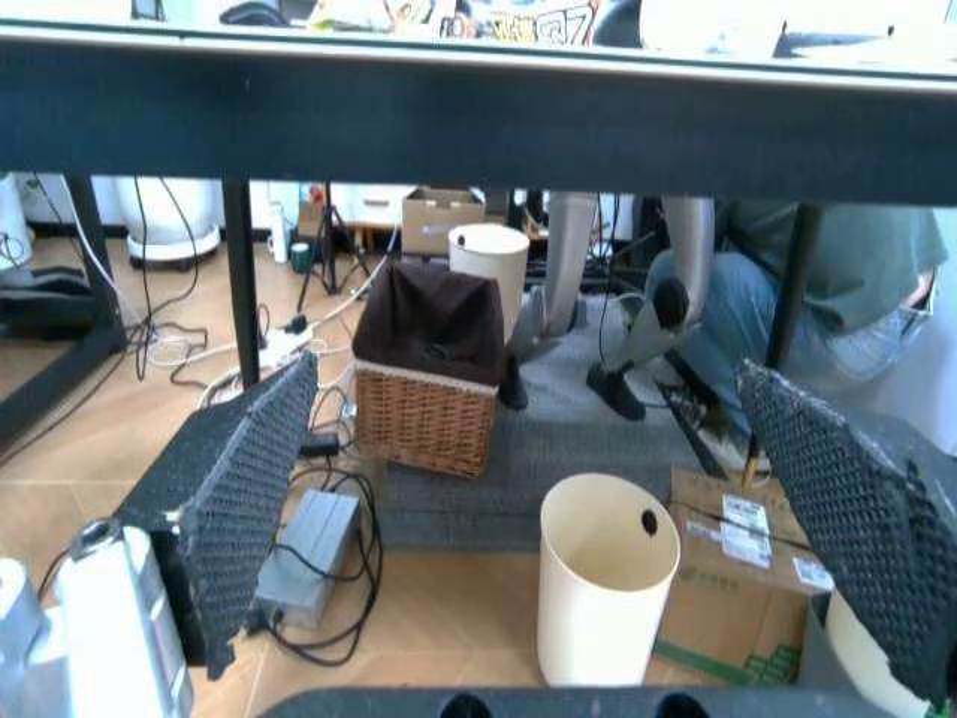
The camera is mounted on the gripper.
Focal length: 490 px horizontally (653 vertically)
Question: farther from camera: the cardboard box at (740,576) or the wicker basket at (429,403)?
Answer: My answer is the wicker basket.

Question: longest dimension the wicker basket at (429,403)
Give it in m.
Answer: My estimate is 0.290 metres.

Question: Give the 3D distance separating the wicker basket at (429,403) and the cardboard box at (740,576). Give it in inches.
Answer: About 24.9 inches.

